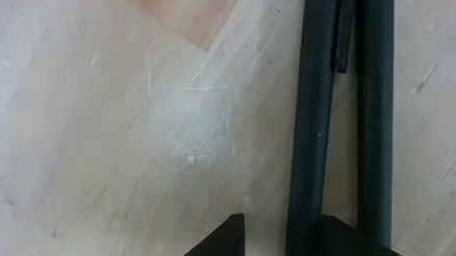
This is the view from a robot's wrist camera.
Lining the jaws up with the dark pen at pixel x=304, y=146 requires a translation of 0.1 inches to the right and 1.1 inches up.
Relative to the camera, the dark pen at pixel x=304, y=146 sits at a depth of 3.9 inches.
